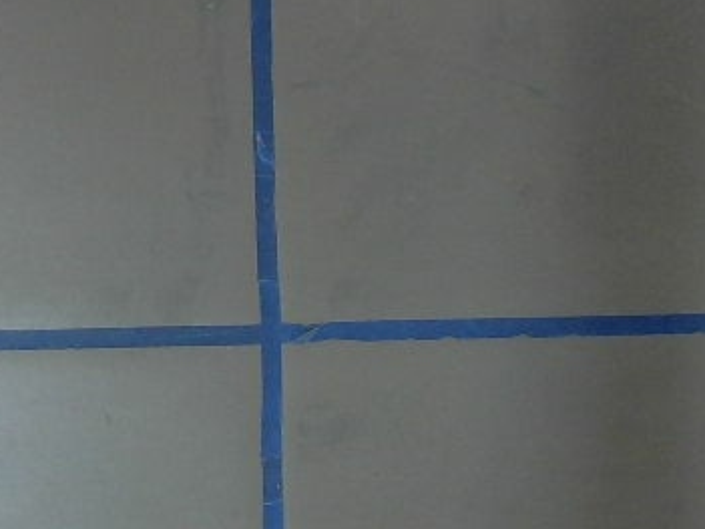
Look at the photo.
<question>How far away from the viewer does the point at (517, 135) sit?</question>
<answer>0.463 metres.</answer>
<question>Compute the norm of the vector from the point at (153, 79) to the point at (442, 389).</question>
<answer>0.208 metres.</answer>
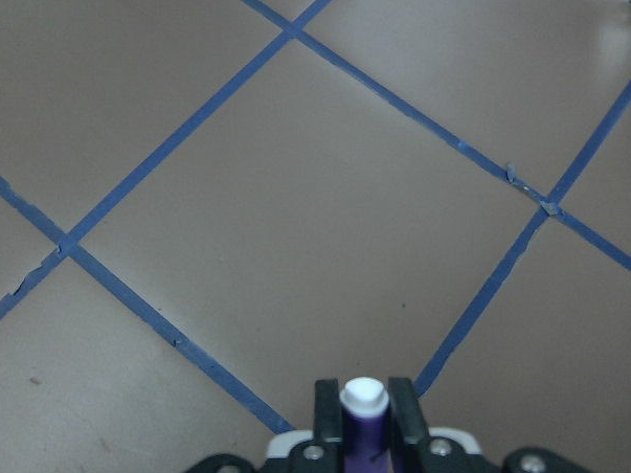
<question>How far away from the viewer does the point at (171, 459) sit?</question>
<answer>0.296 metres.</answer>
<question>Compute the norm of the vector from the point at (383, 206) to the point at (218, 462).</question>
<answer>0.266 metres.</answer>
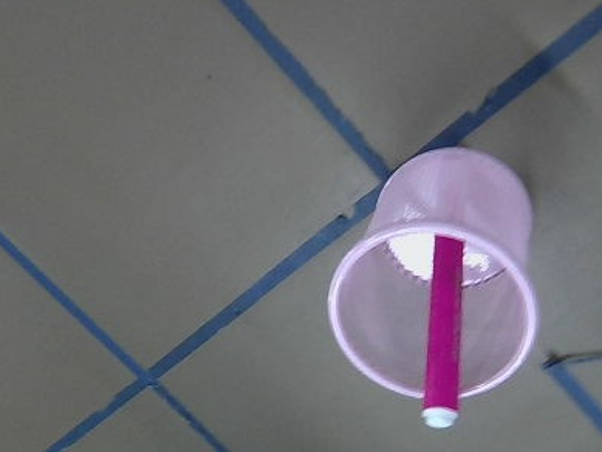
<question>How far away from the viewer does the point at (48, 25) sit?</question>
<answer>0.420 metres.</answer>
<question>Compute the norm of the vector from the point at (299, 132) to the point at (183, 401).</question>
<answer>0.233 metres.</answer>
